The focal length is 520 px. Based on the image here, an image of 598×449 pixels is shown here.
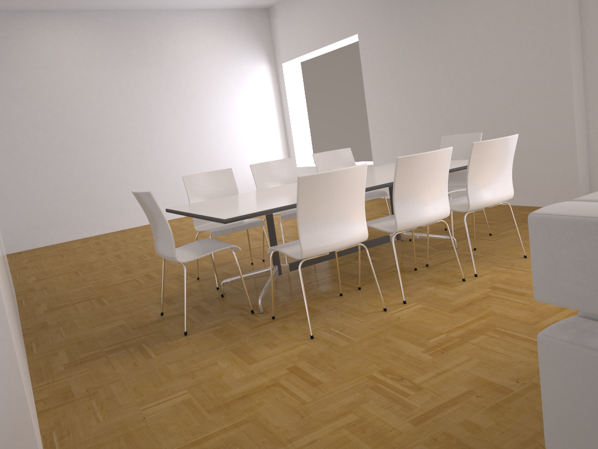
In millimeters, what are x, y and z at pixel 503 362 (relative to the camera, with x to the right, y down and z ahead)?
(933, 676, 2361)

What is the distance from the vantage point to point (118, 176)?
848 centimetres

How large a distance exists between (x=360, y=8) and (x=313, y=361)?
20.1 feet

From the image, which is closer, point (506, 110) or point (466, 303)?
point (466, 303)

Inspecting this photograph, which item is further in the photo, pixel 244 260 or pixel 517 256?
pixel 244 260

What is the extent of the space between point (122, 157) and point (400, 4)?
4907mm

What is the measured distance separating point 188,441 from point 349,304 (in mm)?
1563

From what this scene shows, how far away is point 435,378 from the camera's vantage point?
2303mm

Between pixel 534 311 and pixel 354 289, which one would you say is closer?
pixel 534 311

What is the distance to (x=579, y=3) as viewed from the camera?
500 centimetres

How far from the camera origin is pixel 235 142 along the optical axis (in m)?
9.49

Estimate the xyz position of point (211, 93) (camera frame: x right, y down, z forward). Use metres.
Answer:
(-1.55, -2.13, 9.20)

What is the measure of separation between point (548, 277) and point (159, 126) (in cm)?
813

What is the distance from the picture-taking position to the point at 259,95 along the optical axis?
967cm

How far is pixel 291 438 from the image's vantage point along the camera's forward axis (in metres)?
2.01

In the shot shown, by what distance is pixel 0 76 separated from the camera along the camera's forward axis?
7.56 m

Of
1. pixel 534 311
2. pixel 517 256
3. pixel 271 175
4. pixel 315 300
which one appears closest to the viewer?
pixel 534 311

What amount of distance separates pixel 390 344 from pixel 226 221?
1.15 meters

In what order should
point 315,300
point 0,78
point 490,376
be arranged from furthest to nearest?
point 0,78 → point 315,300 → point 490,376

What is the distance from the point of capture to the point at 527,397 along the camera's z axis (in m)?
2.05

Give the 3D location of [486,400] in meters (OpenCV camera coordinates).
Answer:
(0.75, 0.75, 2.07)

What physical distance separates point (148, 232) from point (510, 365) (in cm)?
645

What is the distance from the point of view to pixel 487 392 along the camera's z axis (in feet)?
6.99
